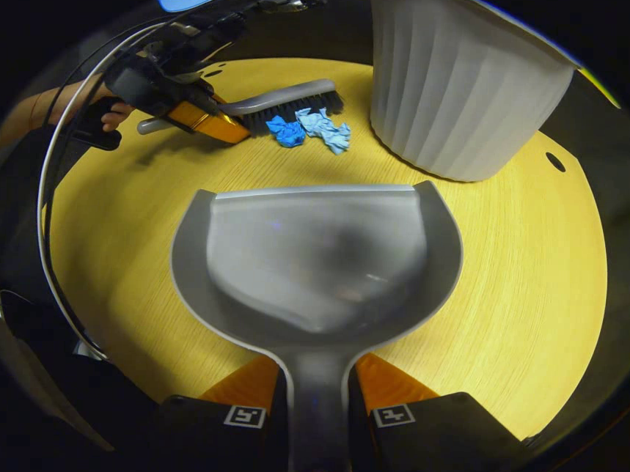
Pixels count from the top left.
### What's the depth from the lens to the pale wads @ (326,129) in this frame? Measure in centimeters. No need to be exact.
27 cm

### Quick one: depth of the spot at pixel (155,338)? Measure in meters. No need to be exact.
0.18 m

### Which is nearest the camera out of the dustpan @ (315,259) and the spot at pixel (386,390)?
The spot at pixel (386,390)

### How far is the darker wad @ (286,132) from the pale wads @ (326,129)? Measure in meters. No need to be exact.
0.05 m

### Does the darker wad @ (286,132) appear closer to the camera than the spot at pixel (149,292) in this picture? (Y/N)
N

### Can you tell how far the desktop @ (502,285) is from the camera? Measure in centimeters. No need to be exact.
18 cm

